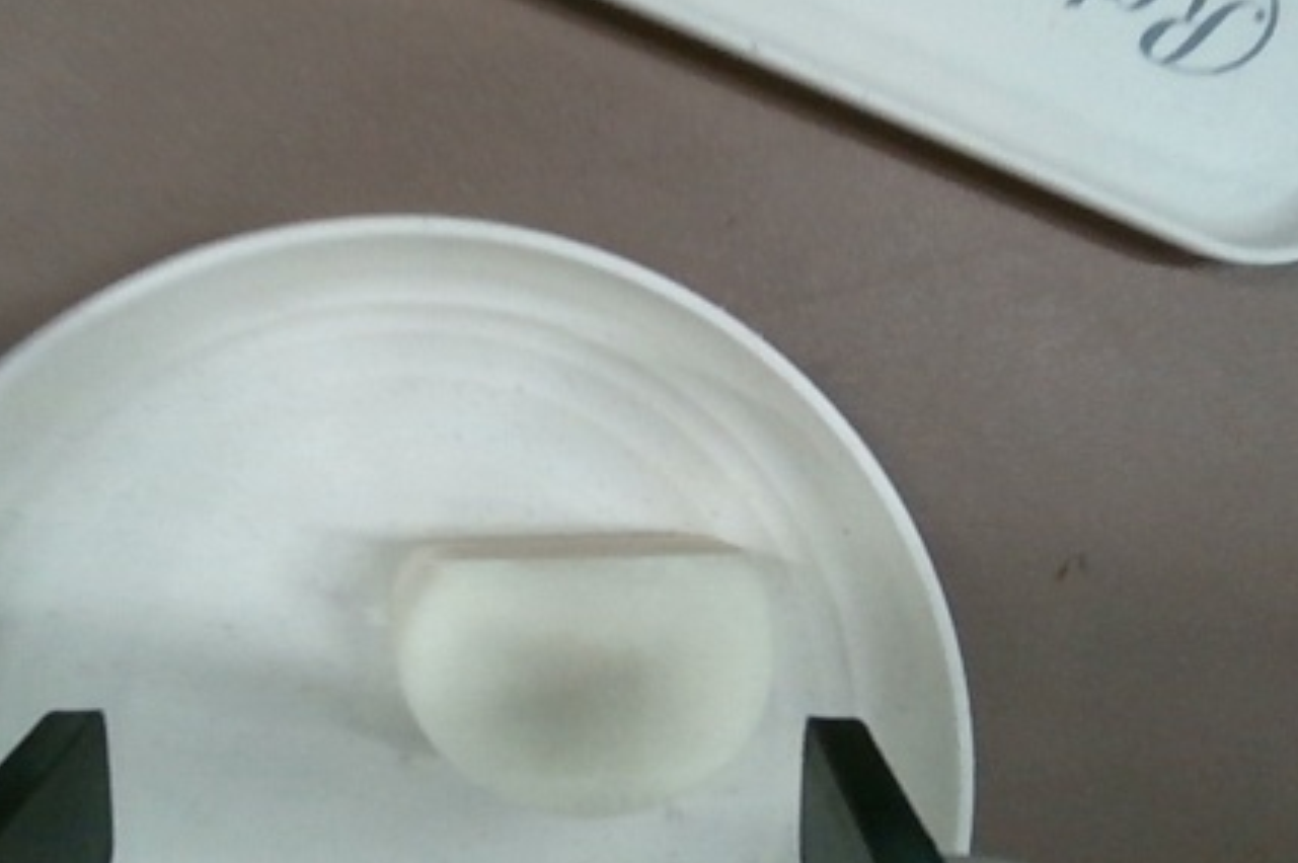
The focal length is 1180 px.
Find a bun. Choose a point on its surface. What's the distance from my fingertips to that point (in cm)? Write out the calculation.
Where the fingertips would meet: at (455, 786), depth ~ 16.4 cm
Bun: at (582, 663), depth ~ 19.0 cm
Forward = object depth - fingertip depth = 19.0 - 16.4 = 2.6 cm
Right of the fingertips ~ 1.9 cm
Down from the fingertips ~ -1.0 cm
Distance = sqrt(forward**2 + right**2 + down**2) = sqrt(2.6**2 + 1.9**2 + (-1.0)**2) = 3.4 cm
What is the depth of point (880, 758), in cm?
13.5
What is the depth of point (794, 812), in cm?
21.9
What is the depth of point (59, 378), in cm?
19.2
